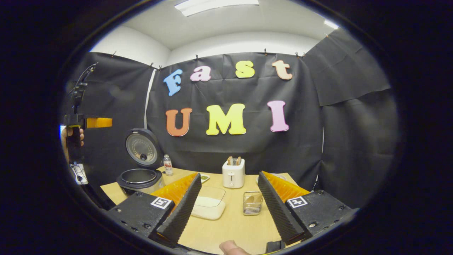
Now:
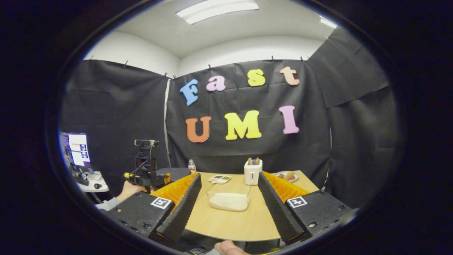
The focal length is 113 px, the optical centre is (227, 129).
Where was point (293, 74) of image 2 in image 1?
[286, 68]
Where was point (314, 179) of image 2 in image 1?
[302, 183]
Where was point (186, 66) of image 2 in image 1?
[175, 57]
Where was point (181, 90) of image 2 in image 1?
[165, 80]
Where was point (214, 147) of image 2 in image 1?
[194, 142]
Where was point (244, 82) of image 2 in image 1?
[231, 73]
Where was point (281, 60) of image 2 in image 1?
[275, 53]
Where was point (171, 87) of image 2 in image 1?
[155, 78]
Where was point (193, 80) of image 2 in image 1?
[178, 70]
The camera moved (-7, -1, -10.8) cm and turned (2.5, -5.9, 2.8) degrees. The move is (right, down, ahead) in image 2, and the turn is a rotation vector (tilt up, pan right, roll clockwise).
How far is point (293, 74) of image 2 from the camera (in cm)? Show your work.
Same point in image 1: (286, 68)
Lens distortion: too large to triangulate
Estimated depth ≈ 102.4 cm
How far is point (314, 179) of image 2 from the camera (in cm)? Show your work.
Same point in image 1: (302, 183)
Lens distortion: too large to triangulate
Estimated depth ≈ 82.3 cm
